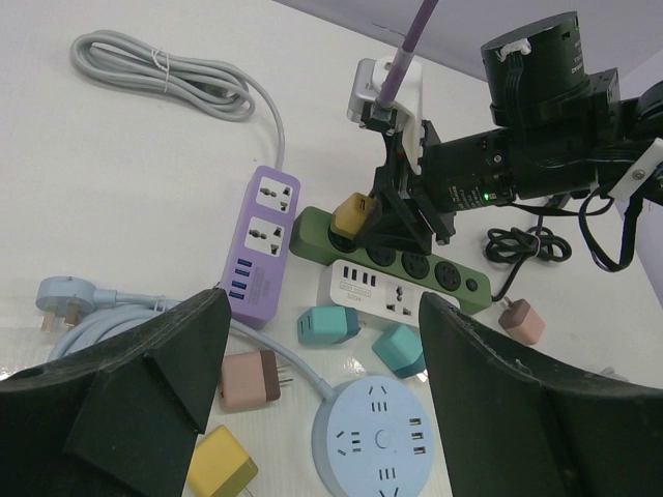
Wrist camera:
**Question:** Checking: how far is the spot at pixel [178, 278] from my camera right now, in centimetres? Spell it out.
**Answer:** thirty-five centimetres

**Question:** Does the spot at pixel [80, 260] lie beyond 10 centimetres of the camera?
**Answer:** yes

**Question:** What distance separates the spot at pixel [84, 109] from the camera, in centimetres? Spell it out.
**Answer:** thirty-eight centimetres

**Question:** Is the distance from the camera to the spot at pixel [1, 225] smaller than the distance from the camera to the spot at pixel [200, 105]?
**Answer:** yes

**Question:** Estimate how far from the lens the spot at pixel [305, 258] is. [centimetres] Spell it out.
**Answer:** forty-two centimetres

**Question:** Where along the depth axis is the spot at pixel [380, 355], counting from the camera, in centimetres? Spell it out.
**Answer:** forty-one centimetres

